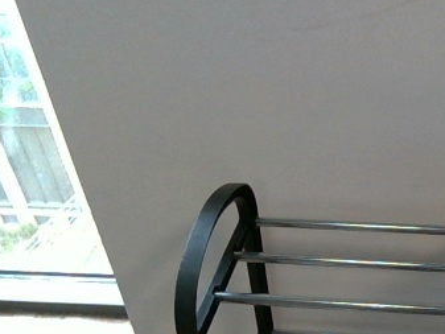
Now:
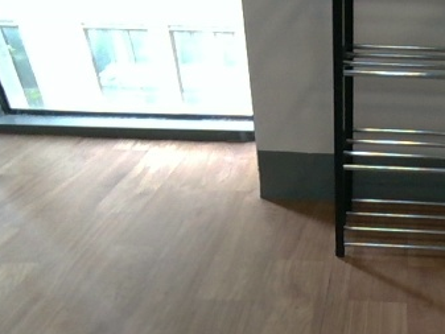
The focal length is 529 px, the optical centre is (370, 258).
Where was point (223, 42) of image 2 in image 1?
hidden
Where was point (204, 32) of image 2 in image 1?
hidden
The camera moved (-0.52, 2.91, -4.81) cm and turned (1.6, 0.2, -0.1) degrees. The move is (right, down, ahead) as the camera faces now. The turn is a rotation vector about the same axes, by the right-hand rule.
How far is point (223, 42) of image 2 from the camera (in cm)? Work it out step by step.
Match in image 1: hidden, so can't triangulate
Depth by eye ≈ 149.1 cm
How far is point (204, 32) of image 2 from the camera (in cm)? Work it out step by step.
Match in image 1: hidden, so can't triangulate
Depth by eye ≈ 148.1 cm
